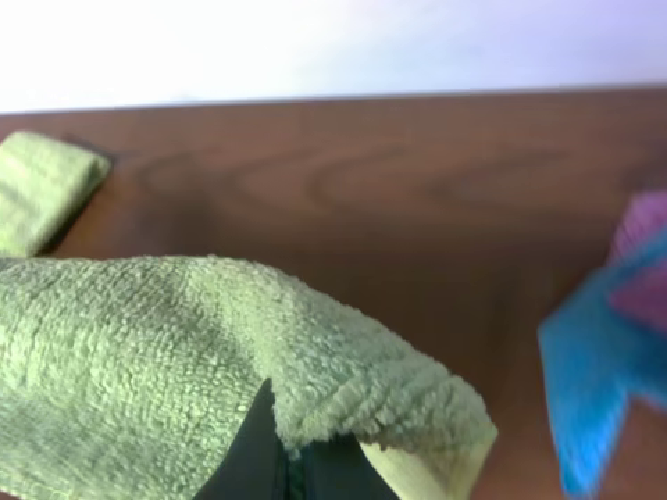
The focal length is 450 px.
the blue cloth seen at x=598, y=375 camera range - 25.1 cm
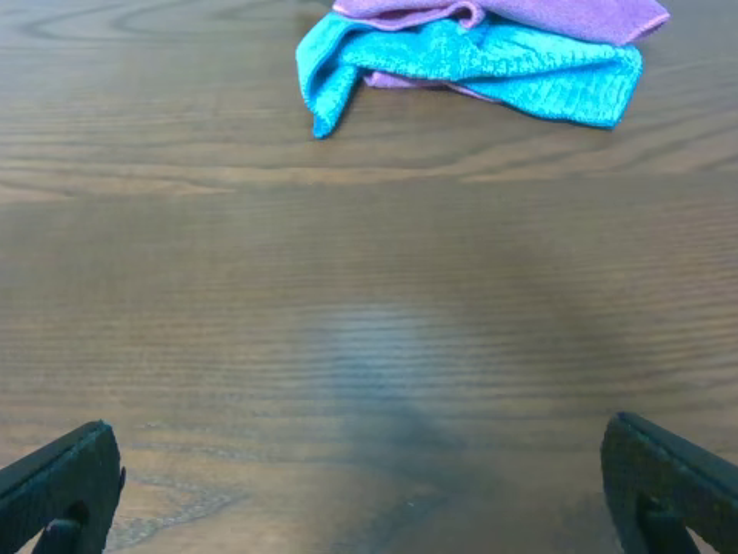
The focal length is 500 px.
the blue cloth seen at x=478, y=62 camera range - 32.8 cm
